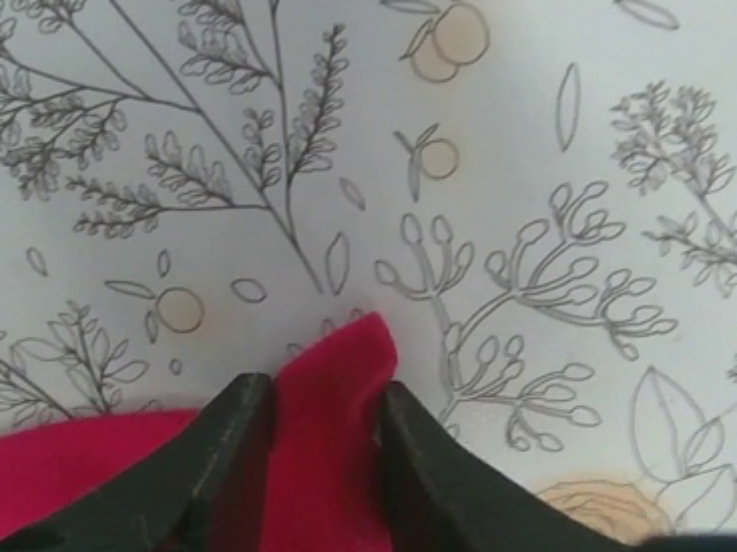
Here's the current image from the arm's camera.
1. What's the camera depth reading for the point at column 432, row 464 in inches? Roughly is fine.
4 inches
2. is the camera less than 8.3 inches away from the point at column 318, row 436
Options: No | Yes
Yes
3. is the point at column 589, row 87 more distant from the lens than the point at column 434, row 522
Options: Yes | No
Yes
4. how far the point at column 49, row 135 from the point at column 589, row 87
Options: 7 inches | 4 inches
4 inches
